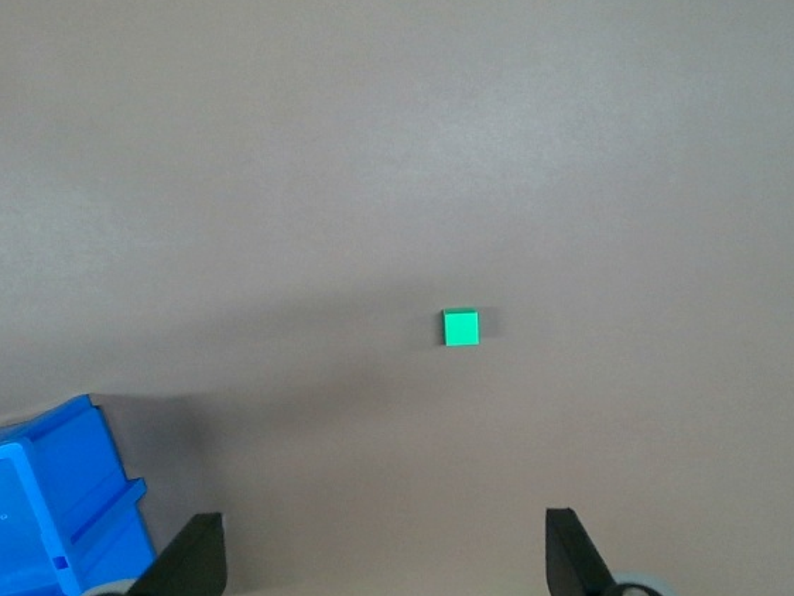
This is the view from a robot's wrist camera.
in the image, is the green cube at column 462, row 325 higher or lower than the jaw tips higher
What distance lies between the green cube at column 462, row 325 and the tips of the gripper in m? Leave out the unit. 0.43
